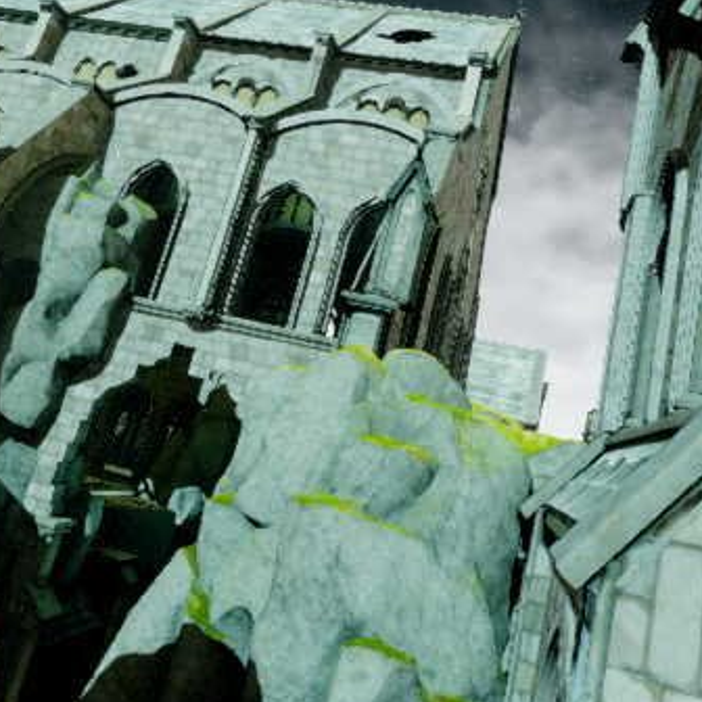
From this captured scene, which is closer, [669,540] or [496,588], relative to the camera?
[669,540]

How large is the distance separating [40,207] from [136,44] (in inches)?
404

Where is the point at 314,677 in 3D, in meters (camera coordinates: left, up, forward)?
(0.47, -4.68, 10.42)

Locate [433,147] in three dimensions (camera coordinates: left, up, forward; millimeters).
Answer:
(-2332, 5719, 17927)

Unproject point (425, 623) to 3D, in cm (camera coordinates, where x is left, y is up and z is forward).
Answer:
(-115, -396, 1036)

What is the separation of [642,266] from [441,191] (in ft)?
25.1

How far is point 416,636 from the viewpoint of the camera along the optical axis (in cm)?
1031

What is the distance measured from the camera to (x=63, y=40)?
27423mm

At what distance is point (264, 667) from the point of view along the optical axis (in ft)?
36.1

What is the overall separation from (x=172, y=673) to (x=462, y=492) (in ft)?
19.5

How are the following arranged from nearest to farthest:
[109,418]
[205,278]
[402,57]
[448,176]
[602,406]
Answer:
[602,406] → [448,176] → [205,278] → [402,57] → [109,418]

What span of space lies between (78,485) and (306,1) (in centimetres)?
2364

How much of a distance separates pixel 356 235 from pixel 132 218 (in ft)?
45.0

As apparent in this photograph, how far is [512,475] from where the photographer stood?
1112 cm

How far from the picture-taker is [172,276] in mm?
20765

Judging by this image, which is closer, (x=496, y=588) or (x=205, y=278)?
(x=496, y=588)

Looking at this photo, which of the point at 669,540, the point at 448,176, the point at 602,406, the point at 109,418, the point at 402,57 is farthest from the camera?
the point at 109,418

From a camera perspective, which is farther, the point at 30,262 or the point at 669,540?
the point at 30,262

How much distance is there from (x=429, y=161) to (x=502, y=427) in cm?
853

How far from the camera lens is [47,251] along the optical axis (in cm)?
1999

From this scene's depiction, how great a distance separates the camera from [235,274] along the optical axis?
20186mm

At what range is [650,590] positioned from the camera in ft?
13.2

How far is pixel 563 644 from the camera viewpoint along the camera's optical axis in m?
7.23
